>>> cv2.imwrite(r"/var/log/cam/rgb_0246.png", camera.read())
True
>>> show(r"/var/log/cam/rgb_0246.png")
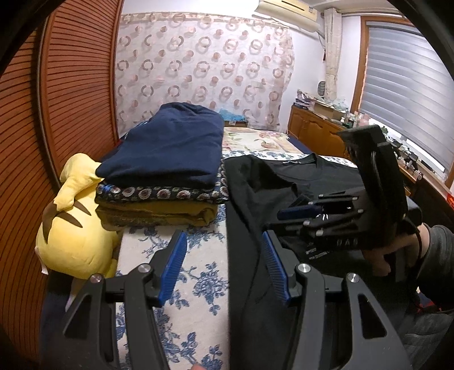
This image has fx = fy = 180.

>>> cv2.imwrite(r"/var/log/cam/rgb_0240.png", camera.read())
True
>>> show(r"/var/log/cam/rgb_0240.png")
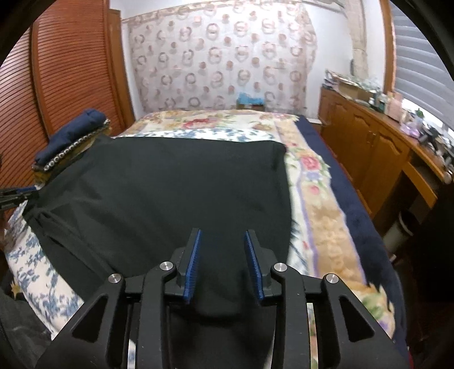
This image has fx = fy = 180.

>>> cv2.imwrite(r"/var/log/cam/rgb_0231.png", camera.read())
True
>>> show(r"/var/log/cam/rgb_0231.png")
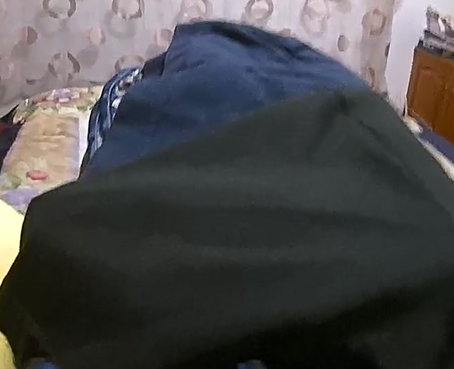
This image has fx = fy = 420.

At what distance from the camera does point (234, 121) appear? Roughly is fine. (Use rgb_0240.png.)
122 cm
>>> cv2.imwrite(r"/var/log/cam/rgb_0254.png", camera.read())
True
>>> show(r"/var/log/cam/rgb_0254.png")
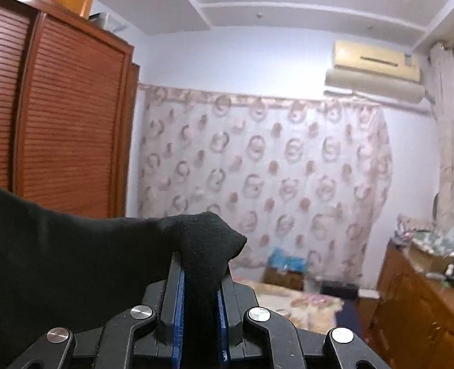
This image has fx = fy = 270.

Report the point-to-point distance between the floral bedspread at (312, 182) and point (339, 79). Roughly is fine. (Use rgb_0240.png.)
137 cm
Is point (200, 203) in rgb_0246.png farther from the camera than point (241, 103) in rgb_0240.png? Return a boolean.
false
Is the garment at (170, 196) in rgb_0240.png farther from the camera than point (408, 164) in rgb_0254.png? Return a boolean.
false
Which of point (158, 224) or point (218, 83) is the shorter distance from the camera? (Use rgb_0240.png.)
point (158, 224)
